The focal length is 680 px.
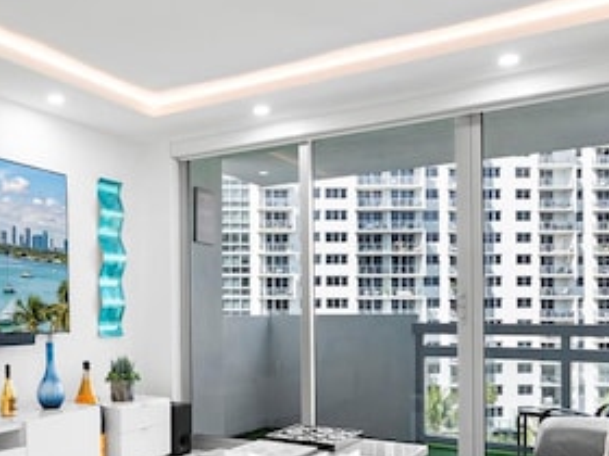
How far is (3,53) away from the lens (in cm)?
365

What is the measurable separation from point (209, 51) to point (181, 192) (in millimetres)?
1642

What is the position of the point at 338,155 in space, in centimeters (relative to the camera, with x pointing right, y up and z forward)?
(20, 50, 506)

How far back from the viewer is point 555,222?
453 cm

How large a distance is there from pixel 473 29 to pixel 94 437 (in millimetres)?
3263

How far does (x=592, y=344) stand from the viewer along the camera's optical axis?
4.38 metres

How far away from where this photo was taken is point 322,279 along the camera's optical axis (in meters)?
5.03

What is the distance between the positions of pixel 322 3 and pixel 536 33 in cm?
115

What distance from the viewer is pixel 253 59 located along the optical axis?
4258 millimetres

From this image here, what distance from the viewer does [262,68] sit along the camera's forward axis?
4421mm

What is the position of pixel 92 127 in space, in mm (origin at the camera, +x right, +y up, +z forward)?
(-1603, 760, 5012)

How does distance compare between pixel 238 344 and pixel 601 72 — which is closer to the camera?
pixel 601 72

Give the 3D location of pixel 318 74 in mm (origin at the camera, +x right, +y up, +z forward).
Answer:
(50, 928, 4453)

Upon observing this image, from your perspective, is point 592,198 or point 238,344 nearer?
point 592,198

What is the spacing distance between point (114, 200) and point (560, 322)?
3156 millimetres

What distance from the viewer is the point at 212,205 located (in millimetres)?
5548

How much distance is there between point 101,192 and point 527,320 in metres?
3.05

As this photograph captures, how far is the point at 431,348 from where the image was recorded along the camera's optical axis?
4.68 m

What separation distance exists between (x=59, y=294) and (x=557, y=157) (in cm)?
325

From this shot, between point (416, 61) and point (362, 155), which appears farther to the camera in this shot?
point (362, 155)

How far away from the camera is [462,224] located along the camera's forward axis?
183 inches
